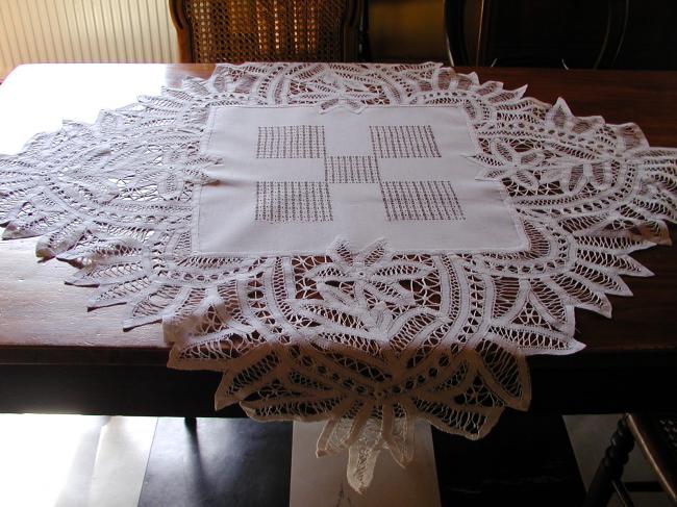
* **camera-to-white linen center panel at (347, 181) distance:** 1.46 m.
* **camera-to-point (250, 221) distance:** 1.37 m.
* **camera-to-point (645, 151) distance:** 1.54 m.
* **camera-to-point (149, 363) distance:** 1.20 m.
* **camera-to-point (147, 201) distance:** 1.40 m.
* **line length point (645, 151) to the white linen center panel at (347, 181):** 0.43 m.
